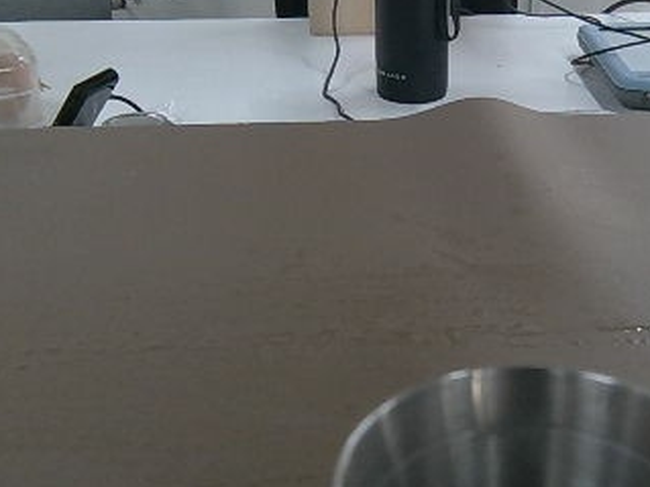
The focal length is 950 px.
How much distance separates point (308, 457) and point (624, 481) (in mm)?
165

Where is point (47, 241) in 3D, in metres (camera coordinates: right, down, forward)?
(-0.119, -0.001, 0.430)

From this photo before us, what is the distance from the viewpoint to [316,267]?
1.300 feet

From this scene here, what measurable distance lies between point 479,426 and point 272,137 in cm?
40.9

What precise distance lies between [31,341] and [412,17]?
0.59m

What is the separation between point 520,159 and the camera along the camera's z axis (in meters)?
0.49

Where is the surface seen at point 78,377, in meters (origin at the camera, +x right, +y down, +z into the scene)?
(-0.082, 0.045, 0.335)

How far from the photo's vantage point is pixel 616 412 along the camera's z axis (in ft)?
0.44

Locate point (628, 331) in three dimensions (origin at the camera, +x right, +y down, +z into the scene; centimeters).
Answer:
(11.2, 3.3, 34.2)

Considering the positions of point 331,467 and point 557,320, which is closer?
point 331,467

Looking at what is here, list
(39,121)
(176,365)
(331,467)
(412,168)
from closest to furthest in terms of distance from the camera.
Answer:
(331,467) < (176,365) < (412,168) < (39,121)

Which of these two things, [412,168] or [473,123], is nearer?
[412,168]

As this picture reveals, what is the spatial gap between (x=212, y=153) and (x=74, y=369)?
7.86 inches

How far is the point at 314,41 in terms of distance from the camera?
43.47 inches

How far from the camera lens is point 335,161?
50.2 centimetres

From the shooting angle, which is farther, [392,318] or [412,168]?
[412,168]

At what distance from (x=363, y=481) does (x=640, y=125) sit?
460mm

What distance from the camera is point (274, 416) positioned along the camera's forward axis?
0.31m

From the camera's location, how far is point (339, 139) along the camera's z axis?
20.83 inches

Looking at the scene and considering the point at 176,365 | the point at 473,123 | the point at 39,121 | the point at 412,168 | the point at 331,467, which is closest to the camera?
the point at 331,467

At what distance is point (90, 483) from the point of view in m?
0.29

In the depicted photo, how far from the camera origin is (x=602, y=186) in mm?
460

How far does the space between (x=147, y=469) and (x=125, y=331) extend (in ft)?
0.26
